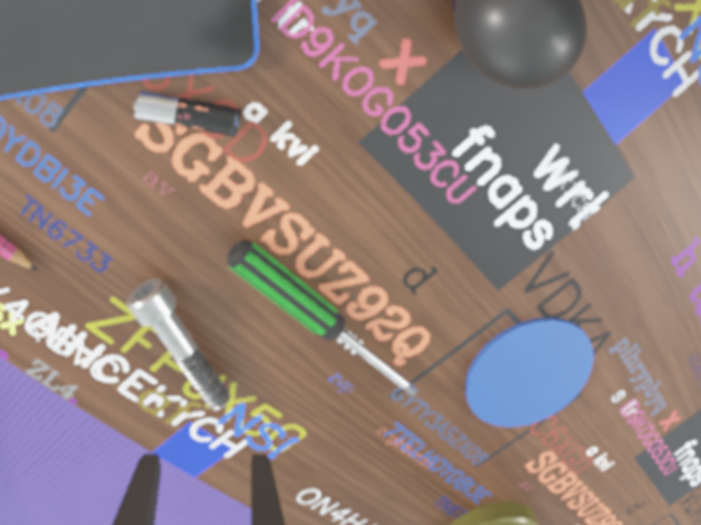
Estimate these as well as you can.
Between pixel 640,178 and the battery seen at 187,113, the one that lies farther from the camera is pixel 640,178.
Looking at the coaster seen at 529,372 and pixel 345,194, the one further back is the coaster seen at 529,372.
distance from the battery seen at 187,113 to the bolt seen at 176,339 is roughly 129 millimetres
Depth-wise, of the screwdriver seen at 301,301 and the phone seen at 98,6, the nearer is the phone.
